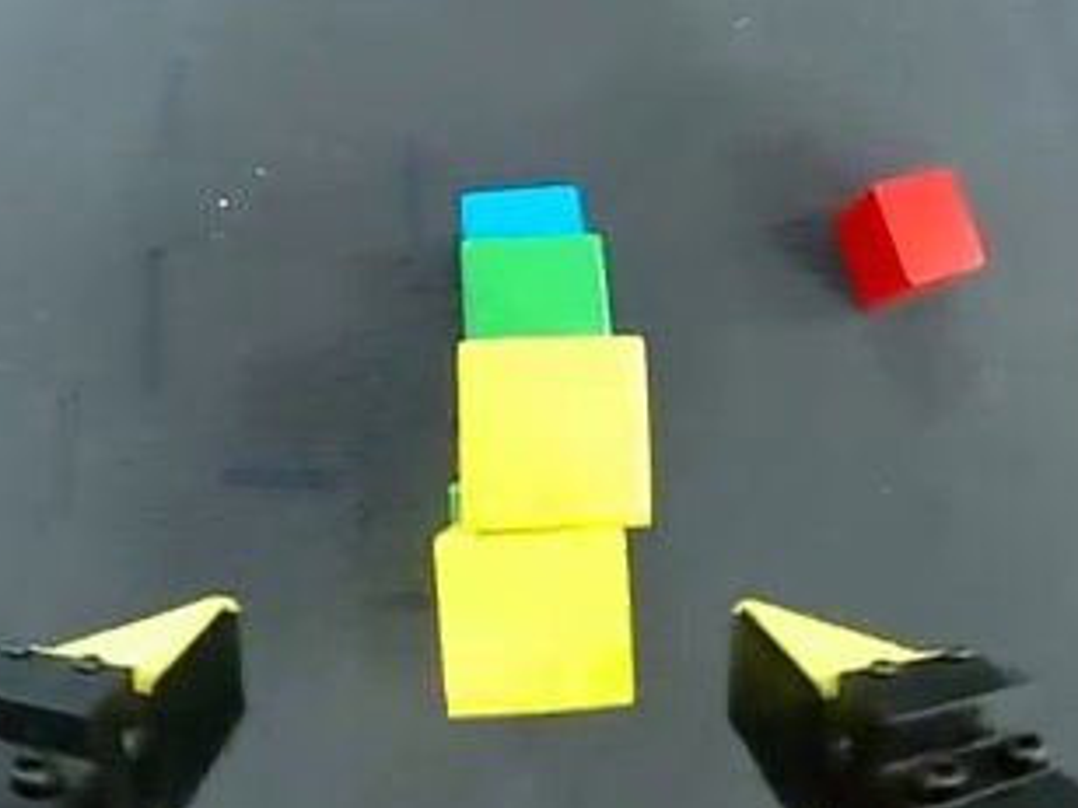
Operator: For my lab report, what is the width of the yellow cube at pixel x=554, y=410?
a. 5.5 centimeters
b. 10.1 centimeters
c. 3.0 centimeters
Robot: c
